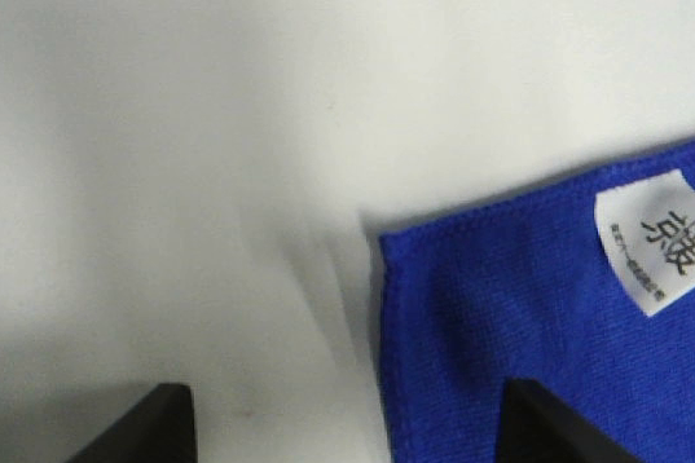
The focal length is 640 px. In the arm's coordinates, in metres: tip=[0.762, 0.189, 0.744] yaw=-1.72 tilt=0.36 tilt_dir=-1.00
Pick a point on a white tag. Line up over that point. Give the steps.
White tag: at (672, 242)
Where the gripper would land: (321, 400)
Error right in the picture ≈ 0.074 m
Error up in the picture ≈ 0.034 m
Picture right, in the arm's axes = (cos(yaw), sin(yaw)) = (cos(-1.72), sin(-1.72)) = (-0.149, -0.989)
Picture up, in the arm's axes = (-sin(yaw), cos(yaw)) = (0.989, -0.149)
Move = error right × picture right + error up × picture up = 0.074 × (-0.149, -0.989) + 0.034 × (0.989, -0.149) = (0.023, -0.078) m
New position = tip + move = (0.762, 0.189) + (0.023, -0.078) = (0.785, 0.111) m
Distance to move = √(0.023² + (-0.078)²) = 0.081 m
Lined up before moving (within 0.02 m)? 0.081 ≥ 0.02, so no
